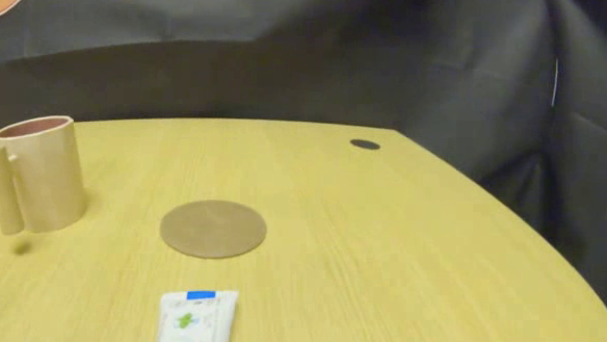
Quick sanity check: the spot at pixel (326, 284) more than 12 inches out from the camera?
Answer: No
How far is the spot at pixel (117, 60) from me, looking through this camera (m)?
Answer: It's roughly 0.584 metres from the lens.
